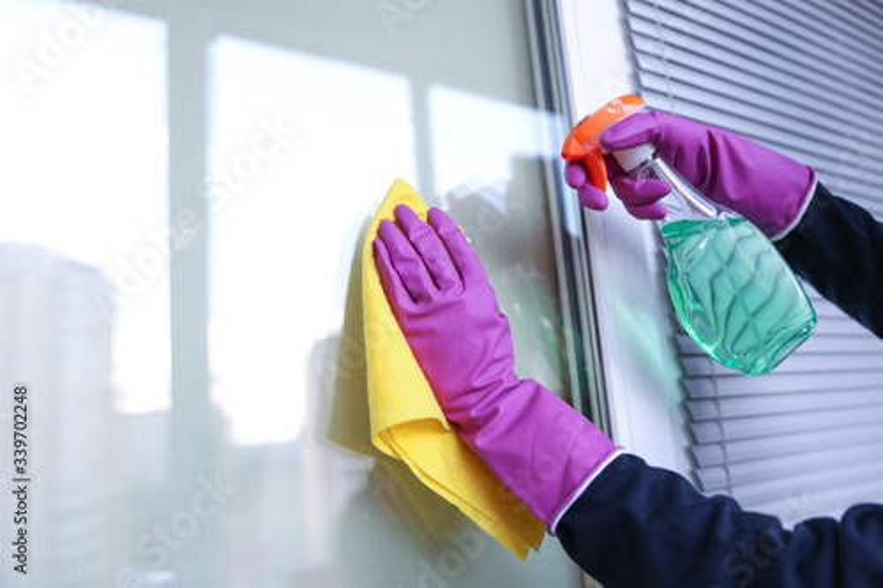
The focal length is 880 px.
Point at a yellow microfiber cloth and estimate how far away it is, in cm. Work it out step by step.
Location: (422, 414)
Endpoints: (369, 226), (521, 558)
Size in the image = √((521 − 369)² + (558 − 226)²) = 365 px
Physical size ≈ 28.2 cm
Distance = focal length × physical size ÷ size in the image = 880 × 28.2 ÷ 365 = 68.0 cm
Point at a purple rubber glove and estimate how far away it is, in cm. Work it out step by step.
Location: (484, 364)
Endpoints: (392, 223), (569, 502)
Size in the image = √((569 − 392)² + (502 − 223)²) = 330 px
Physical size ≈ 25.9 cm
Distance = focal length × physical size ÷ size in the image = 880 × 25.9 ÷ 330 = 69.1 cm
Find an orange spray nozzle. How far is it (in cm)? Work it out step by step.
Location: (592, 136)
Endpoints: (583, 163), (627, 94)
Size in the image = √((627 − 583)² + (163 − 94)²) = 82 px
Physical size ≈ 7.2 cm
Distance = focal length × physical size ÷ size in the image = 880 × 7.2 ÷ 82 = 77.3 cm
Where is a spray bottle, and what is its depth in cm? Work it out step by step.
Location: (710, 258)
Endpoints: (594, 113), (788, 354)
Size in the image = √((788 − 594)² + (354 − 113)²) = 309 px
Physical size ≈ 26.1 cm
Distance = focal length × physical size ÷ size in the image = 880 × 26.1 ÷ 309 = 74.3 cm
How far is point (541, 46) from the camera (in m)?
0.909
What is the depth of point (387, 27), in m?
0.824
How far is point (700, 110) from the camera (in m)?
0.989
